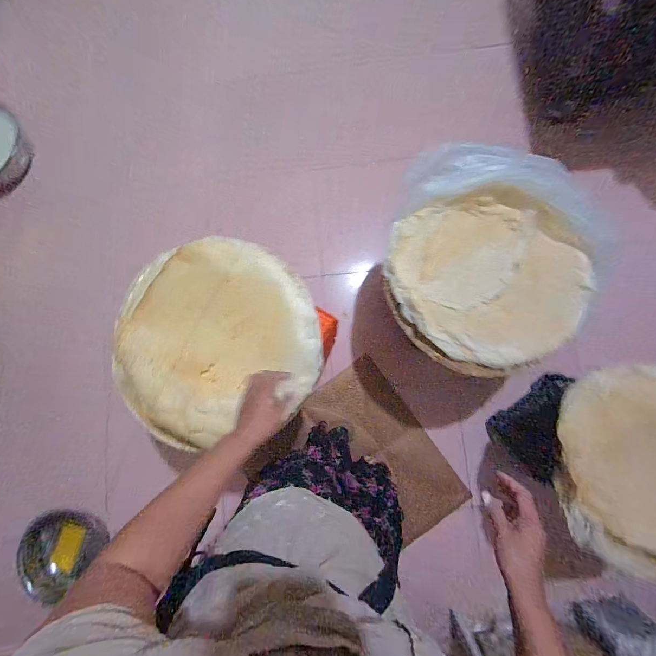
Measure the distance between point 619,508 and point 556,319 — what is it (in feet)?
1.839

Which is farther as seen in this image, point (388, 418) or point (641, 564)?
point (388, 418)

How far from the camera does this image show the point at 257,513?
0.528 meters

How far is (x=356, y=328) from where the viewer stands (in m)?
1.221

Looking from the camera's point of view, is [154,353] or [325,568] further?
[154,353]

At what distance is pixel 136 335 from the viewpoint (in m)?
0.715

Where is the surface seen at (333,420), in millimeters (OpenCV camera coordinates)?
(18, 348, 1179)

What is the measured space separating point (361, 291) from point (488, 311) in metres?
0.519

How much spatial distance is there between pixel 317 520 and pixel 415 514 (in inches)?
26.36

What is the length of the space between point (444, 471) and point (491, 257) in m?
0.724

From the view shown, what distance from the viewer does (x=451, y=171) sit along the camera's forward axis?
83.9cm

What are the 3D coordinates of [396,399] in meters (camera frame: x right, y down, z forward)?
(0.252, 0.271, 1.195)

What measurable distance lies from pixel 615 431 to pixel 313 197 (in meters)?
1.184

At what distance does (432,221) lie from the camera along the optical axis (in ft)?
2.721

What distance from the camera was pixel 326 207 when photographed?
1.249 metres

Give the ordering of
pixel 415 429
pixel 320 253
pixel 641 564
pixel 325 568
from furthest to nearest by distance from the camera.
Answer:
1. pixel 320 253
2. pixel 415 429
3. pixel 641 564
4. pixel 325 568

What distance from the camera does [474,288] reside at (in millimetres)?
777

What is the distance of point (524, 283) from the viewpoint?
0.756 meters

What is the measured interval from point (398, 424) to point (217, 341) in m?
0.747

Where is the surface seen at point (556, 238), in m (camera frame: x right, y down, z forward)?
(0.534, -0.208, 0.773)

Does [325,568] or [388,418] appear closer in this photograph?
[325,568]

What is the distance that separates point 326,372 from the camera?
1.218m

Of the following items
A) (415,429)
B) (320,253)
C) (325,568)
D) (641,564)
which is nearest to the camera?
(325,568)
